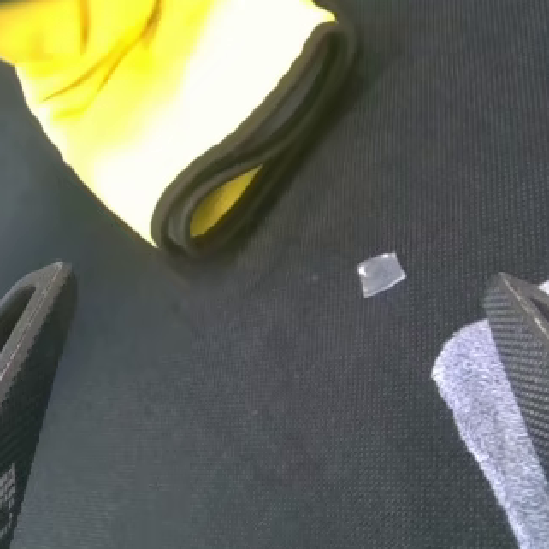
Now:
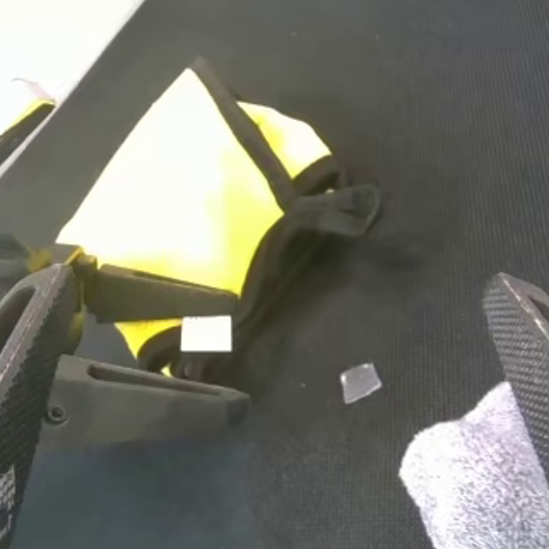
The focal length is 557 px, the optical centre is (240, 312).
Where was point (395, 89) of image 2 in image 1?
out of view
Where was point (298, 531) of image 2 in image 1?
[313, 433]
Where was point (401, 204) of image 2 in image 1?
[427, 66]
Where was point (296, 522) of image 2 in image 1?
[311, 424]
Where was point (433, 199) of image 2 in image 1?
[467, 58]
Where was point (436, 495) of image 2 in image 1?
[479, 397]
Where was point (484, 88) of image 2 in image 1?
out of view
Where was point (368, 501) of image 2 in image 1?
[391, 402]
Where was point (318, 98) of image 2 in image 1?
out of view
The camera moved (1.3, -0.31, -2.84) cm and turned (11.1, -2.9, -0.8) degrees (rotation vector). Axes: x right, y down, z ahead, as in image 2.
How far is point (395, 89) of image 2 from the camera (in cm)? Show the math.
Match in image 1: out of view, so can't triangulate
Estimated depth: about 30.7 cm
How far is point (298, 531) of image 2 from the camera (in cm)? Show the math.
Match in image 1: (313, 433)
Lens distortion: small
With the camera's turn undone = (313, 433) rotated by (-11.1, 2.9, 0.8) degrees = (345, 555)
Shift in x = 345 - 298 = 47 px
Pixels from centre = 345 - 240 = 105 px
Depth = (focal length * move right - pixels from centre * move ahead) / shift = (557 * 1.3 - 105 * (-2.84)) / 47 = (724.1 - (-298.2)) / 47 = 1022.3 / 47 = 21.8 cm
